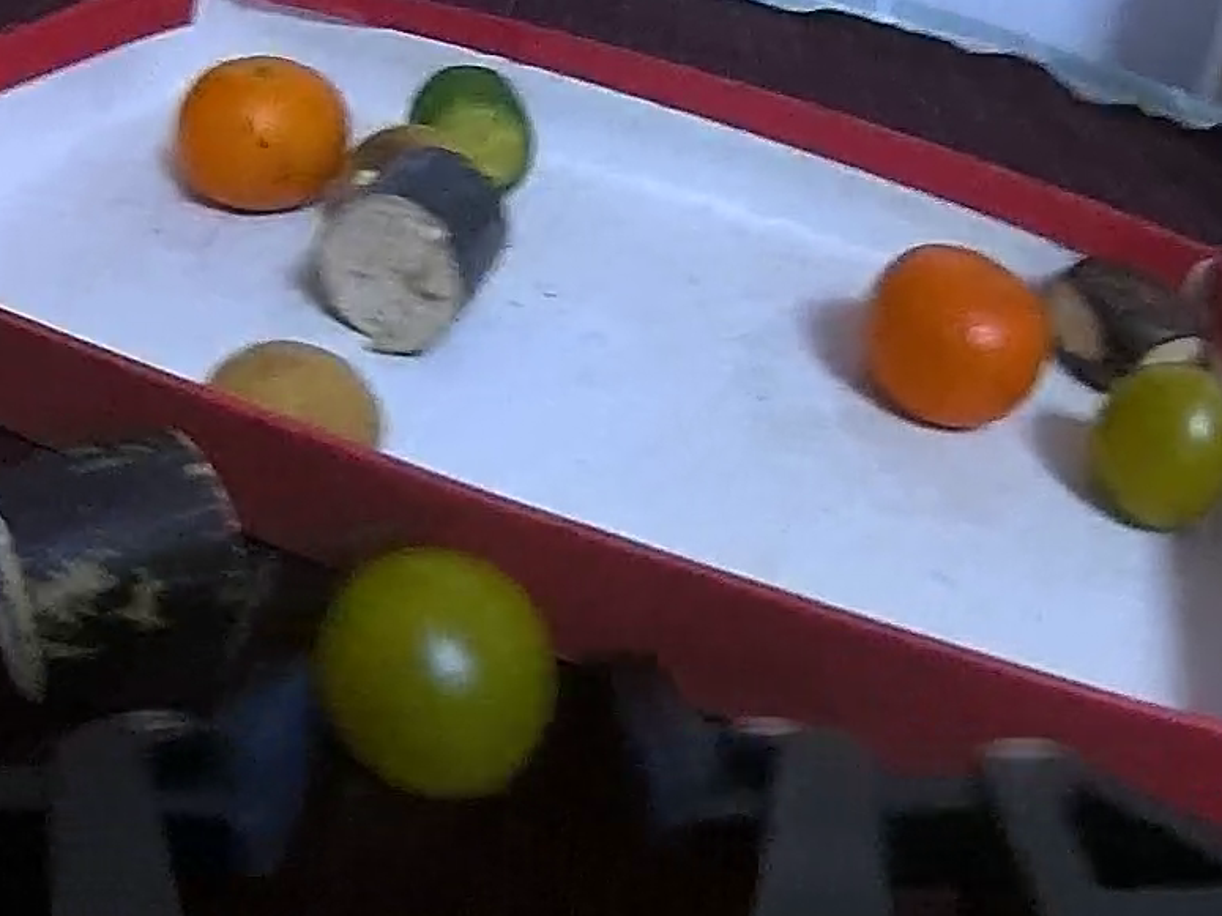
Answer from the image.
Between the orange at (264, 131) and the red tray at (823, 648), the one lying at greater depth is the orange.
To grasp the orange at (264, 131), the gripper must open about 4.2 cm.
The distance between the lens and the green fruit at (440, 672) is 12.5 cm.
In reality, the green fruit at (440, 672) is 2.9 cm wide.
